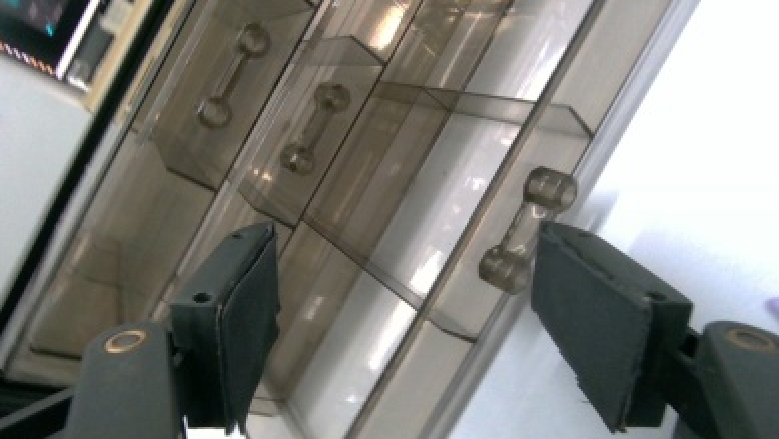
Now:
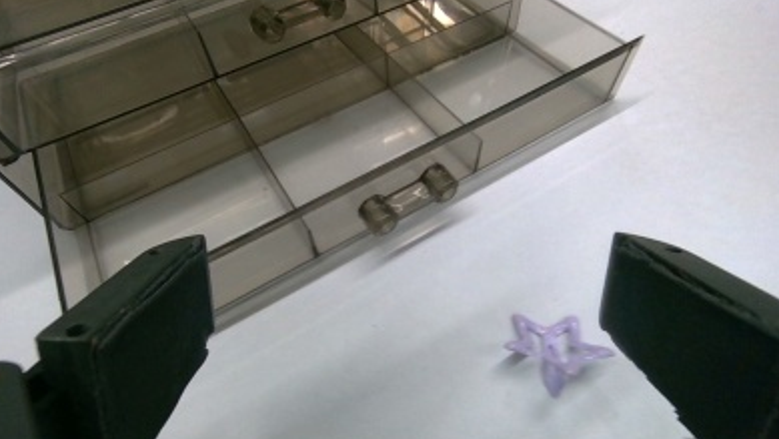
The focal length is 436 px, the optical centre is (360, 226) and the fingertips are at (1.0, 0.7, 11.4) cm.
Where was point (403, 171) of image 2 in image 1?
[502, 203]
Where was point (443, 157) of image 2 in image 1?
[540, 150]
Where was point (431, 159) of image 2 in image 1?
[524, 169]
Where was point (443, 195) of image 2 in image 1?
[562, 201]
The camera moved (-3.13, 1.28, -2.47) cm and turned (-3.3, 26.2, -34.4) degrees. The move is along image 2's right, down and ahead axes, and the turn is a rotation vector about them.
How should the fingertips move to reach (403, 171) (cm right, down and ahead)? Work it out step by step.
In image 1: (502, 203)
Lens distortion: small
Without the rotation = (502, 203) rotated by (3.3, -26.2, 34.4) degrees = (305, 204)
Disparity in x = 305 - 403 = -98 px
Pixels from centre = 305 - 360 = -55 px
Depth = (focal length * move right - pixels from centre * move ahead) / disparity = (436 * (-3.13) - (-55) * (-2.47)) / (-98) = (-1364.68 - 135.85) / (-98) = -1500.53 / (-98) = 15.3 cm
Right of the camera = (x - centre x) * depth / focal length = (403 - 360) * 15.3 / 436 = 1.5 cm
Down from the camera = (y - centre y) * depth / focal length = (171 - 226) * 15.3 / 436 = -1.9 cm
From the fingertips = (right, down, depth) - fingertips = (1.5, -1.9, 15.3) - (1.0, 0.7, 11.4) = (0.5, -2.6, 3.9) cm
Between the fingers? no
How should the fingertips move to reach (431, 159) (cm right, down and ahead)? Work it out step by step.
In image 1: (524, 169)
Lens distortion: small
Without the rotation = (524, 169) rotated by (3.3, -26.2, 34.4) degrees = (339, 189)
Disparity in x = 339 - 431 = -92 px
Pixels from centre = 339 - 360 = -21 px
Depth = (focal length * move right - pixels from centre * move ahead) / disparity = (436 * (-3.13) - (-21) * (-2.47)) / (-92) = (-1364.68 - 51.87) / (-92) = -1416.55 / (-92) = 15.4 cm
Right of the camera = (x - centre x) * depth / focal length = (431 - 360) * 15.4 / 436 = 2.5 cm
Down from the camera = (y - centre y) * depth / focal length = (159 - 226) * 15.4 / 436 = -2.4 cm
From the fingertips = (right, down, depth) - fingertips = (2.5, -2.4, 15.4) - (1.0, 0.7, 11.4) = (1.5, -3.1, 4.0) cm
Between the fingers? no
